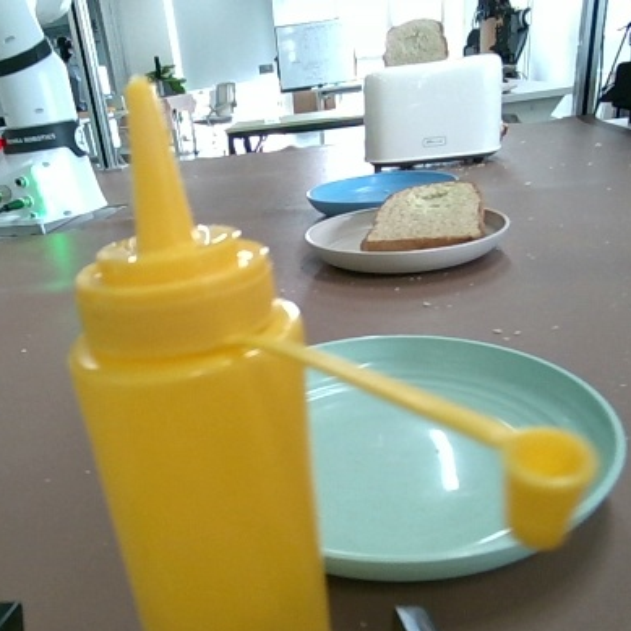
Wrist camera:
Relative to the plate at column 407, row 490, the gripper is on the left.
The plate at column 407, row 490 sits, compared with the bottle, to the right in the photo.
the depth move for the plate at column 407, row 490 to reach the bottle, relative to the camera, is closer
